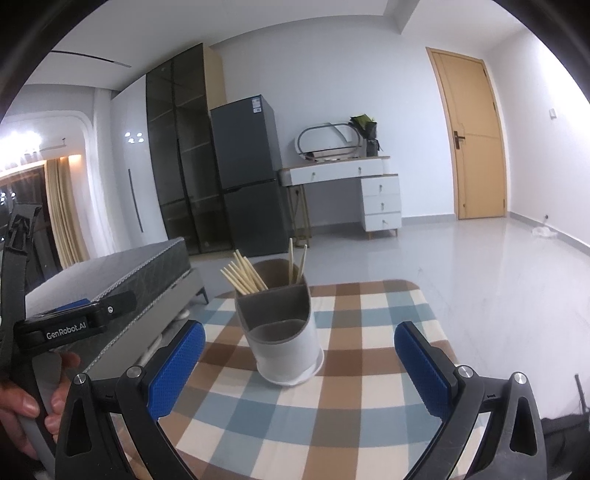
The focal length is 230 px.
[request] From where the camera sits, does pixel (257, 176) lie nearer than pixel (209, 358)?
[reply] no
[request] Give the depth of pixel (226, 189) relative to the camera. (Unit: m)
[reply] 1.82 m
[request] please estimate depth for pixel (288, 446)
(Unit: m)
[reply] 0.22 m
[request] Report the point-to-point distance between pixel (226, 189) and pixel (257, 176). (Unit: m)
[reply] 0.29 m
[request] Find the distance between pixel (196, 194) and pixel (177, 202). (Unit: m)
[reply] 0.26 m
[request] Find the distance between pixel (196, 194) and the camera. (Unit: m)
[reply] 1.95 m
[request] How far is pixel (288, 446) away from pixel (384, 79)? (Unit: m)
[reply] 2.74 m
